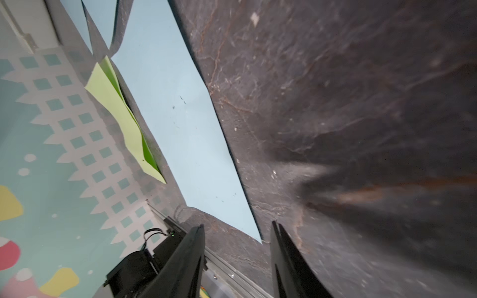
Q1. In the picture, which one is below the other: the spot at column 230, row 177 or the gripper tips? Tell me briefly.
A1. In the picture, the gripper tips are below the spot at column 230, row 177.

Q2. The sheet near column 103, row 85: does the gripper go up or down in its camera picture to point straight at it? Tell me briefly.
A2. Looks like up.

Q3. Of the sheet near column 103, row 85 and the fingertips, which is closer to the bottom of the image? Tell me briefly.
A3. The fingertips are closer to the bottom edge than the sheet near column 103, row 85.

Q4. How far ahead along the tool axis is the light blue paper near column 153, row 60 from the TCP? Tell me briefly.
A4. 104 millimeters ahead.

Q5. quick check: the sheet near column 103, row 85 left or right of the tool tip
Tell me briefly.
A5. Going by the photo, left.

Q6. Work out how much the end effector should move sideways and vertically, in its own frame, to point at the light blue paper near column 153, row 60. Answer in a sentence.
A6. Move 75 millimeters left and 84 millimeters up.

